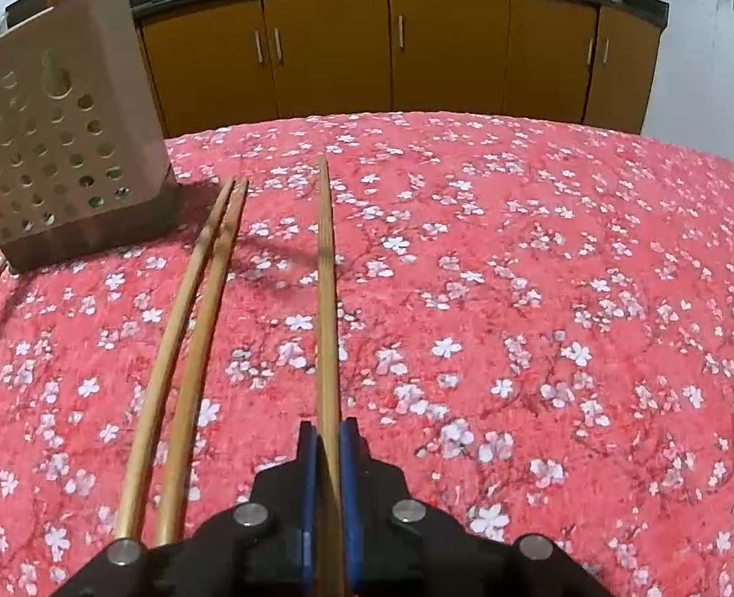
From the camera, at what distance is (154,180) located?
19.4 cm

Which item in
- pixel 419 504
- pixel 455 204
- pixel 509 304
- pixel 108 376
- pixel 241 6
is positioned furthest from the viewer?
pixel 241 6

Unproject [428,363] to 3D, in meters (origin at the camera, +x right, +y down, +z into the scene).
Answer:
(0.023, 0.023, 0.148)

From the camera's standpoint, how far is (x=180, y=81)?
1075 millimetres

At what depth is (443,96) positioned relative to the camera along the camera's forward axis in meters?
1.288

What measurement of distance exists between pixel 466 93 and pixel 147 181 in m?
1.365

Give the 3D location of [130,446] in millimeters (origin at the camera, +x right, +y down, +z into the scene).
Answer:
(-84, 51, 121)

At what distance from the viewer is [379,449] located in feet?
0.409

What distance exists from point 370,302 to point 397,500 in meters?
0.098

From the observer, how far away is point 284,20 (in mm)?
1016

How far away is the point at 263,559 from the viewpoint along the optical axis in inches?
2.50

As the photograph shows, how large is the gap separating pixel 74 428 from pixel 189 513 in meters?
0.064

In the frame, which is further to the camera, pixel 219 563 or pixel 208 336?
pixel 208 336

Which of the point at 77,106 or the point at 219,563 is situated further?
the point at 77,106

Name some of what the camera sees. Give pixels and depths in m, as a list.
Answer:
- loose pairs (202, 345): 0.151 m
- holder (49, 144): 0.152 m

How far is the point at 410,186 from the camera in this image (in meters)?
0.239

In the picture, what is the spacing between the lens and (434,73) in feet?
4.007

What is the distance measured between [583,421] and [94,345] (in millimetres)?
203
